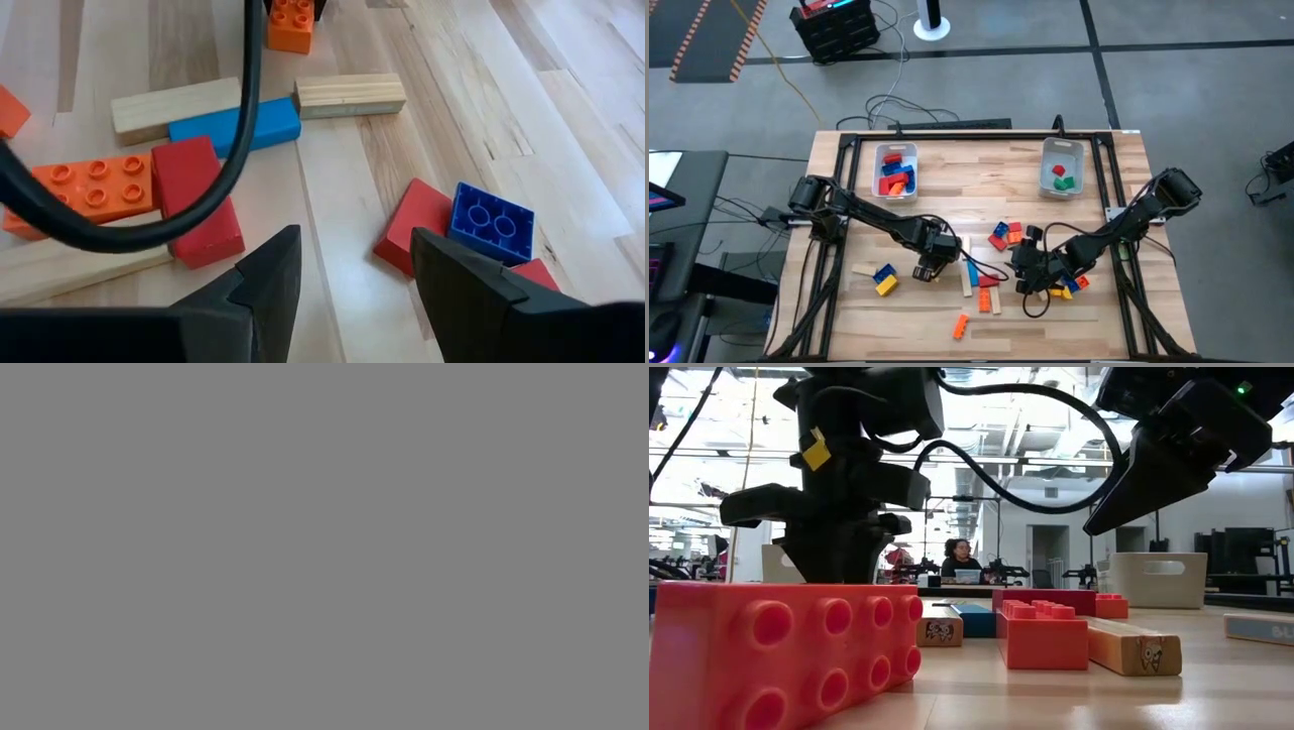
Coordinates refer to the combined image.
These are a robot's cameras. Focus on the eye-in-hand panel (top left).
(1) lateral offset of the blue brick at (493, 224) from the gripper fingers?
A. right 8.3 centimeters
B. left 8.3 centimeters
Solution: A
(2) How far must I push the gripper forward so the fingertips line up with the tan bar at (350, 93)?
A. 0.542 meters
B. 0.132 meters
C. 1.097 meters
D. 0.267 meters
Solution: B
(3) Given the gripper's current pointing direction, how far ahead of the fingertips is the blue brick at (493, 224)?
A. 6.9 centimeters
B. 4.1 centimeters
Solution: A
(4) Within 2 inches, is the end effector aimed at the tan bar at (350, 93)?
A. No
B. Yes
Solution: B
